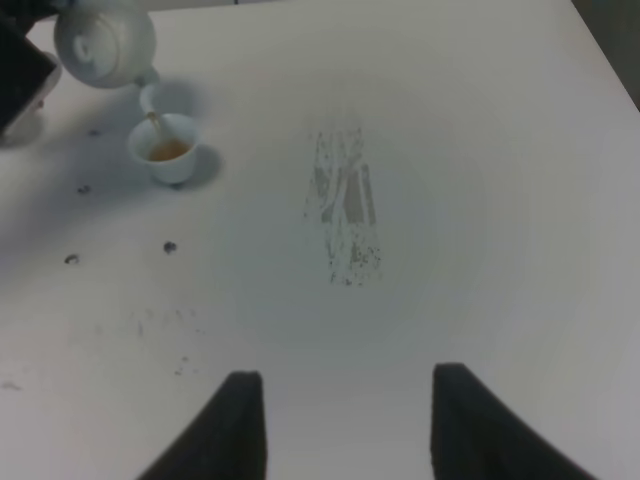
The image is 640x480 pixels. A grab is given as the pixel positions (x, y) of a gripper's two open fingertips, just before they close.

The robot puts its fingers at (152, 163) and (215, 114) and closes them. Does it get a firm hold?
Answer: No

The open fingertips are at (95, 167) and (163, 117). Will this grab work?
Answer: No

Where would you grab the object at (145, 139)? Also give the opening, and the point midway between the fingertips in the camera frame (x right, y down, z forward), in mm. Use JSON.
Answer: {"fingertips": [[124, 177], [217, 152]], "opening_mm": 79, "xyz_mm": [-126, -65, 512]}

